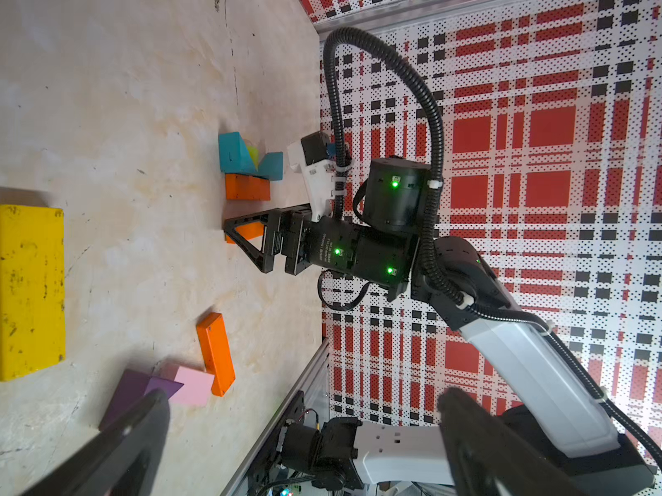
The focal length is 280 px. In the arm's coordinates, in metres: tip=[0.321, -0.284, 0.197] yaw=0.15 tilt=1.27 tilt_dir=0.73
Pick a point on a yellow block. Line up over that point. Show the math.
Yellow block: at (24, 230)
Where the gripper would land: (21, 353)
Error right in the image ≈ -0.004 m
Error up in the image ≈ 0.063 m
Image right, in the arm's axes = (cos(yaw), sin(yaw)) = (cos(0.15), sin(0.15)) = (0.989, 0.149)
Image up, in the arm's axes = (-sin(yaw), cos(yaw)) = (-0.149, 0.989)
Move = error right × image right + error up × image up = -0.004 × (0.989, 0.149) + 0.063 × (-0.149, 0.989) = (-0.013, 0.062) m
Goal = tip + move = (0.321, -0.284) + (-0.013, 0.062) = (0.308, -0.222) m
Distance to move = √((-0.013)² + 0.062²) = 0.063 m
Lined up to begin with (within 0.02 m)? 0.063 ≥ 0.02, so no
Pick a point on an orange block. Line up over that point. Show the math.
Orange block: at (212, 335)
Where the gripper would land: (21, 353)
Error right in the image ≈ 0.160 m
Error up in the image ≈ -0.023 m, ignoring height (the point only appears above the landing spot because of the viewpoint)
Image right, in the arm's axes = (cos(yaw), sin(yaw)) = (cos(0.15), sin(0.15)) = (0.989, 0.149)
Image up, in the arm's axes = (-sin(yaw), cos(yaw)) = (-0.149, 0.989)
Move = error right × image right + error up × image up = 0.160 × (0.989, 0.149) + (-0.023) × (-0.149, 0.989) = (0.162, 0.001) m
Goal = tip + move = (0.321, -0.284) + (0.162, 0.001) = (0.483, -0.283) m
Distance to move = √(0.162² + 0.001²) = 0.162 m
Lined up to begin with (within 0.02 m)? 0.162 ≥ 0.02, so no
